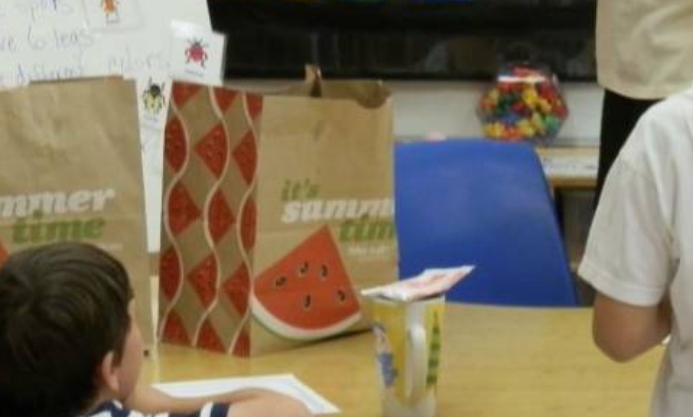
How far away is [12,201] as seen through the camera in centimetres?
255

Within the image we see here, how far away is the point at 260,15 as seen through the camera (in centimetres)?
451

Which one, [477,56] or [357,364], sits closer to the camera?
[357,364]

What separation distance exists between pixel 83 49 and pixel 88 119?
1.40m

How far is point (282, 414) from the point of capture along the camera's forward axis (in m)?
2.16

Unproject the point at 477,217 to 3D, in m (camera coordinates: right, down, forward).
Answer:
(0.19, 0.01, 3.15)

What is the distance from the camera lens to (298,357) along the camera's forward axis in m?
2.55

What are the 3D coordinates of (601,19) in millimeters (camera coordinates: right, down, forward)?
(341, -254, 2943)

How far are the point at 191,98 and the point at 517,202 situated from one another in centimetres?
72

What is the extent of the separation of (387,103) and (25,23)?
150 cm

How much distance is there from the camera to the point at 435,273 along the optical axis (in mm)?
2355

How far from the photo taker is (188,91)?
2.61 m

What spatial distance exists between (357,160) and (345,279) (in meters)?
0.15

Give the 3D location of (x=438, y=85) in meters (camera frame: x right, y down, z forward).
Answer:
(0.19, -0.25, 4.53)

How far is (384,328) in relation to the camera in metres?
2.27

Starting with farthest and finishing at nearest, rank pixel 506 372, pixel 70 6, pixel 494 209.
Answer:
pixel 70 6, pixel 494 209, pixel 506 372

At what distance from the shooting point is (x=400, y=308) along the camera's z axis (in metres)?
2.25

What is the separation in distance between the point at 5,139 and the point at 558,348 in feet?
2.23

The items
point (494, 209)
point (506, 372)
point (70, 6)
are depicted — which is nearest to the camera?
point (506, 372)

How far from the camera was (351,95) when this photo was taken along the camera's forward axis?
8.56 feet

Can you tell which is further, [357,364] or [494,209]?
[494,209]

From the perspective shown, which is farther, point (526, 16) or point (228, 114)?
point (526, 16)

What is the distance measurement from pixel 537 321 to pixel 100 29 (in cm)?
147
